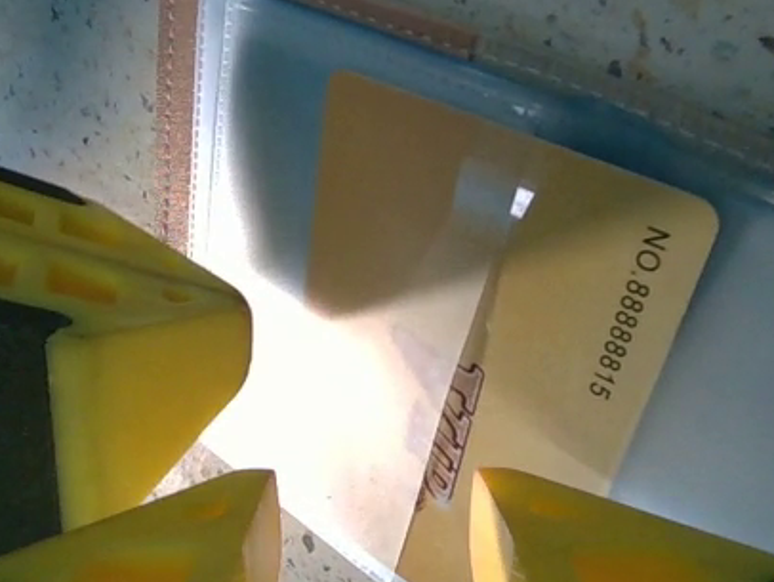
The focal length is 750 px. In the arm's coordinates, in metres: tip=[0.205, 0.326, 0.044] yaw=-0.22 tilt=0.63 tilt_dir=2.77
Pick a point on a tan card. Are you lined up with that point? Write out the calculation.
Tan card: at (513, 317)
Where the gripper would land, going straight down: (476, 405)
Error right in the picture: about 0.006 m
Error up in the picture: about 0.017 m
Picture right, in the arm's axes = (cos(yaw), sin(yaw)) = (cos(-0.22), sin(-0.22)) = (0.976, -0.218)
Picture up, in the arm's axes = (-sin(yaw), cos(yaw)) = (0.218, 0.976)
Move = error right * picture right + error up * picture up = 0.006 * (0.976, -0.218) + 0.017 * (0.218, 0.976) = (0.010, 0.015) m
New position = tip + move = (0.205, 0.326) + (0.010, 0.015) = (0.215, 0.341) m
Distance to move = sqrt(0.010^2 + 0.015^2) = 0.018 m
Lined up (within 0.02 m)? 0.018 < 0.02, so yes
